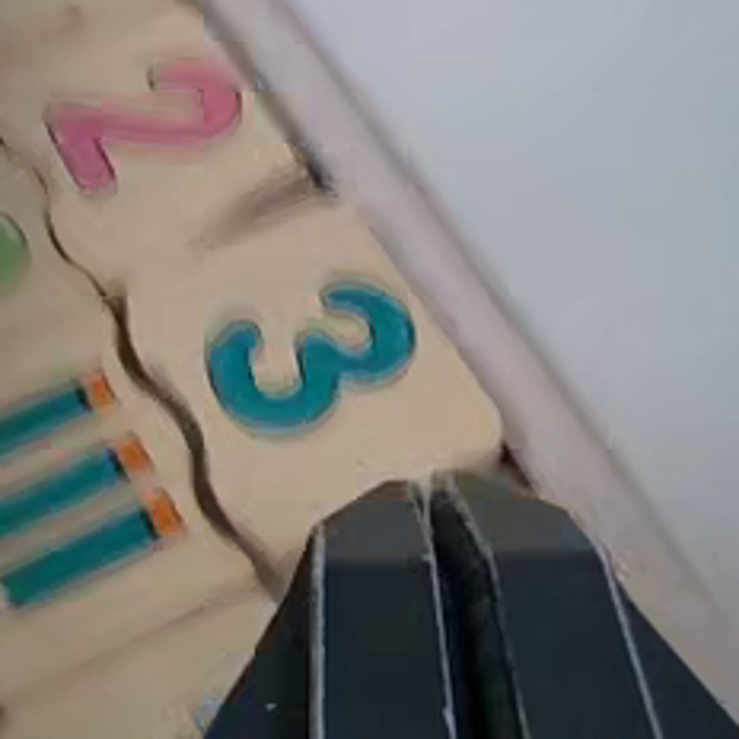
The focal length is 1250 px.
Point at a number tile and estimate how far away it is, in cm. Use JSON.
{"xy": [323, 387], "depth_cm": 12.3}
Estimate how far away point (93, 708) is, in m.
0.11
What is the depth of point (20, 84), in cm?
14.3
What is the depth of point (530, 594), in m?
0.08
